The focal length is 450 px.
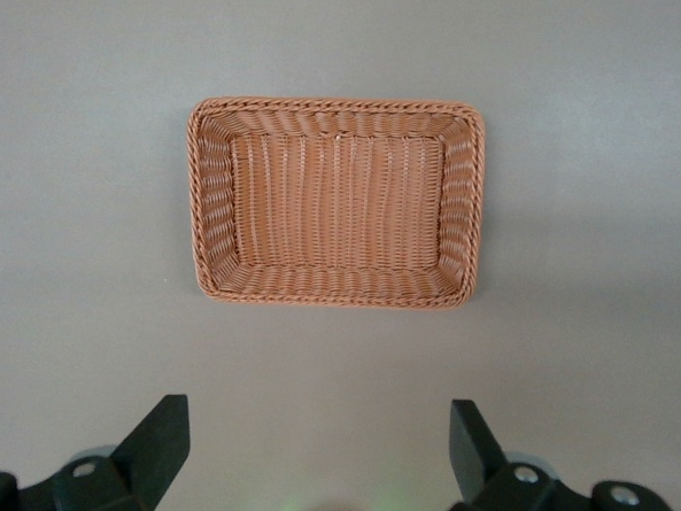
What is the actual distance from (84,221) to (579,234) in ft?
2.181

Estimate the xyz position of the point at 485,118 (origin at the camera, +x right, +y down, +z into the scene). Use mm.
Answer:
(183, -173, 558)

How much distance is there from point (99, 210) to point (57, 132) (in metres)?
0.111

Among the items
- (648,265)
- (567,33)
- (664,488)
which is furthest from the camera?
(664,488)

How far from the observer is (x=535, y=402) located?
62.9 cm

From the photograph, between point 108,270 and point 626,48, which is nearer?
point 626,48

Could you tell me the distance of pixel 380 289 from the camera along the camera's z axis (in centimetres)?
56.4

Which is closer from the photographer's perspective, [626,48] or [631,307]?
[626,48]

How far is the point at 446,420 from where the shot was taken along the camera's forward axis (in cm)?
64.0

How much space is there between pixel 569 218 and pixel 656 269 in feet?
0.463

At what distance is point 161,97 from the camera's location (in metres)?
0.570

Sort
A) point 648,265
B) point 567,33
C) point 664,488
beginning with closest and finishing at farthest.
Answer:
point 567,33 < point 648,265 < point 664,488

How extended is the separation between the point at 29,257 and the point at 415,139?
0.549m

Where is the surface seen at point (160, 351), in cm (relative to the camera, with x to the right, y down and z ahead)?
(-25.7, 13.8, 63.8)

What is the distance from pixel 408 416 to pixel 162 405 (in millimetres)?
554

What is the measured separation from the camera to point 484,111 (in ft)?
1.826

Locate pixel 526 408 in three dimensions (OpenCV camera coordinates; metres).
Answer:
(0.267, 0.220, 0.631)

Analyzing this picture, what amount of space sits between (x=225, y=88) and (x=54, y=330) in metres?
0.419

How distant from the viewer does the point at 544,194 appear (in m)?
0.574

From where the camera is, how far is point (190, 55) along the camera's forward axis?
1.832 ft

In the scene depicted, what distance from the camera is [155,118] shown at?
575 mm

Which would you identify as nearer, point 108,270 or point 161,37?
point 161,37

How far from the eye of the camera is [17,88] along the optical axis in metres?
0.574
